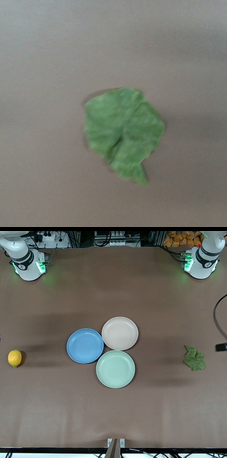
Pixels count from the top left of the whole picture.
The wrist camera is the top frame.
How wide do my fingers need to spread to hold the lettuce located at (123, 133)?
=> 11.2 cm
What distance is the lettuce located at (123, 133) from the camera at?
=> 40.4 cm
